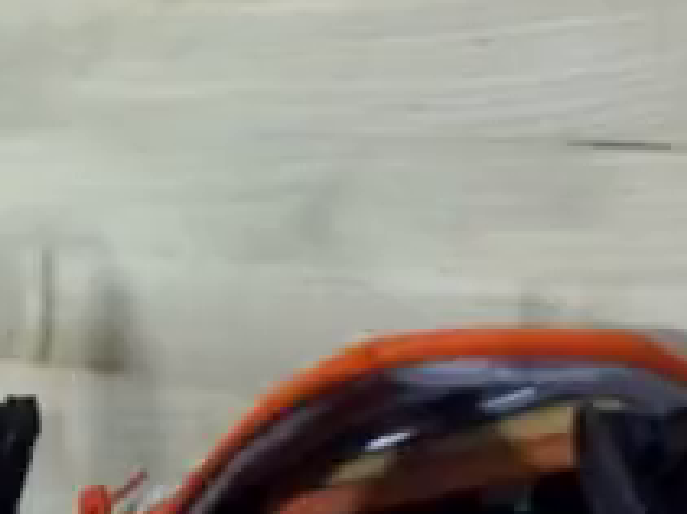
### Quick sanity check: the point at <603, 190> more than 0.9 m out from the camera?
No.

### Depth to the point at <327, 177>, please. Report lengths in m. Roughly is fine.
Roughly 0.42 m.

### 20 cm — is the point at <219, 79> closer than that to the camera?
No.

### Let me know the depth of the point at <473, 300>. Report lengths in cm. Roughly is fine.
Roughly 39 cm.

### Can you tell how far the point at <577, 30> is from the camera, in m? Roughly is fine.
Roughly 0.39 m.

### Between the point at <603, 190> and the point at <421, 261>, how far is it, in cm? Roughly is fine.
Roughly 6 cm.

